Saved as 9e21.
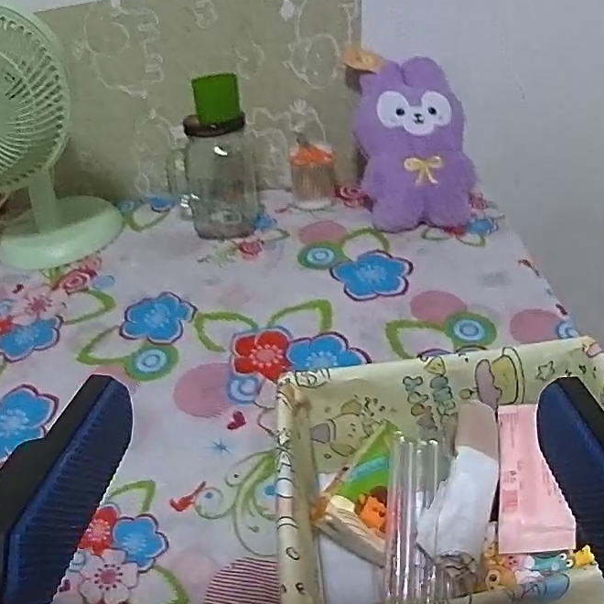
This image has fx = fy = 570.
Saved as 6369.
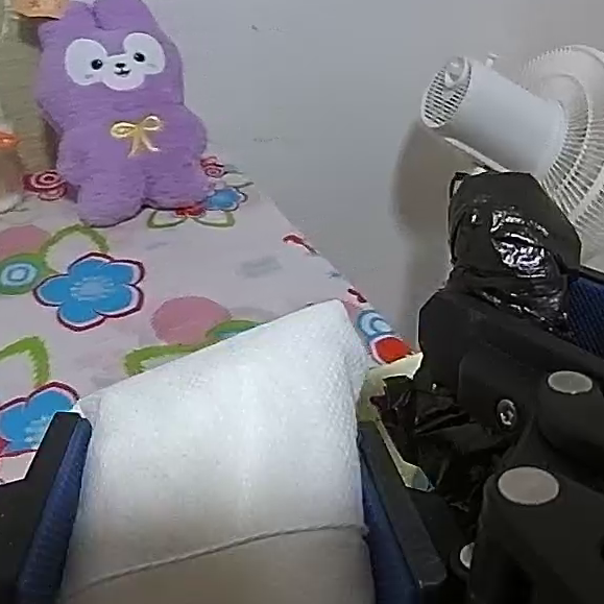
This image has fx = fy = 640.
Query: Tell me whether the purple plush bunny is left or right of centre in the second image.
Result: left
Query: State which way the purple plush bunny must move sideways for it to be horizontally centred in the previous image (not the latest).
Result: left
